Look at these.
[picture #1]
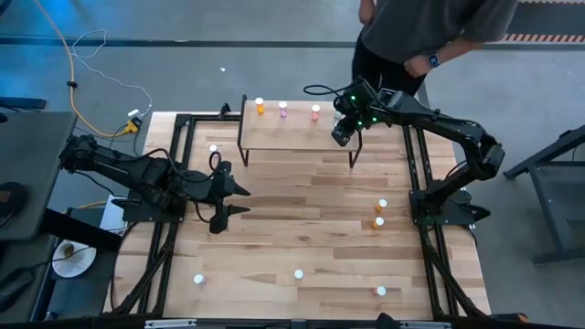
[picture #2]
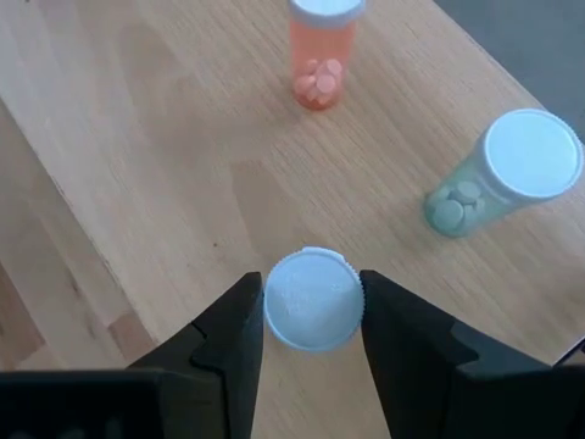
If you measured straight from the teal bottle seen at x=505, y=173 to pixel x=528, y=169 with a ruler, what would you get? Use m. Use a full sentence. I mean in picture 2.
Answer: Measured in 3D, the distance from the teal bottle seen at x=505, y=173 to pixel x=528, y=169 is 0.006 meters.
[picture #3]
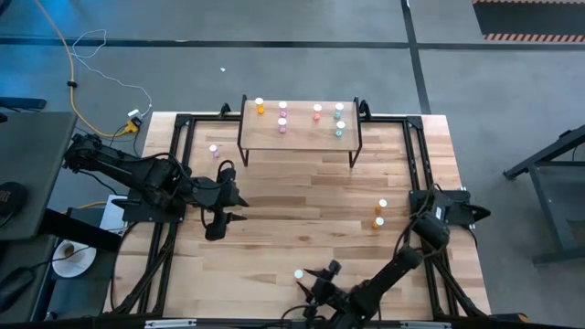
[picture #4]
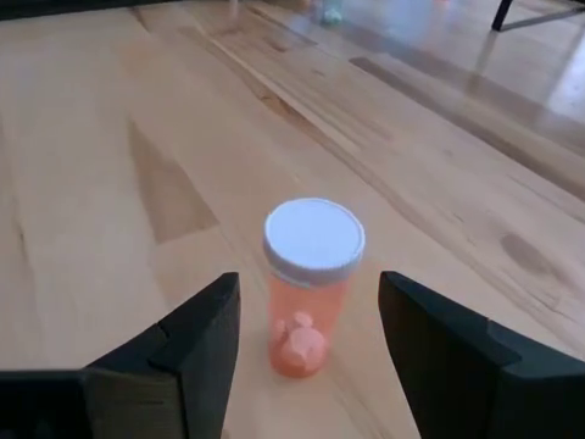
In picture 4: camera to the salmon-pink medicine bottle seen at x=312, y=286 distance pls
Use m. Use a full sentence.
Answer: Looking through the camera, the salmon-pink medicine bottle seen at x=312, y=286 is about 0.098 meters away.
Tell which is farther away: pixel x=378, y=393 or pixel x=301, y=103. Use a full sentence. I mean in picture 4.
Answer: Between pixel x=301, y=103 and pixel x=378, y=393, the one that lies farther from the camera is pixel x=301, y=103.
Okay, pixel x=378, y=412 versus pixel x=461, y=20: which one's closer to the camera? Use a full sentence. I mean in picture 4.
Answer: Of the two, pixel x=378, y=412 and pixel x=461, y=20, the one nearest the camera is pixel x=378, y=412.
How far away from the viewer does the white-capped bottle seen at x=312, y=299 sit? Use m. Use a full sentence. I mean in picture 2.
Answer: The white-capped bottle seen at x=312, y=299 has a depth from the camera of 0.099 meters.
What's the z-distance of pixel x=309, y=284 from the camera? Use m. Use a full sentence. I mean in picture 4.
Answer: The camera is separated from pixel x=309, y=284 by 0.098 meters.
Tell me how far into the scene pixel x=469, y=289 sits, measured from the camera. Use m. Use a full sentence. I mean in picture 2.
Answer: The camera sees pixel x=469, y=289 at a depth of 0.159 meters.
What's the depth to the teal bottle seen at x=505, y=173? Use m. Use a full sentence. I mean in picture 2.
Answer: The distance from the camera to the teal bottle seen at x=505, y=173 is 0.106 meters.
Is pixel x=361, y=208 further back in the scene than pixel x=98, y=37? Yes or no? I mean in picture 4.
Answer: no
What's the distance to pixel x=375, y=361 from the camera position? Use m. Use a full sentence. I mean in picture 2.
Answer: From where the picture was taken, pixel x=375, y=361 is about 0.090 meters away.
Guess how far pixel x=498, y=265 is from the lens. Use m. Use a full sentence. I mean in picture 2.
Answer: The depth of pixel x=498, y=265 is 0.161 meters.
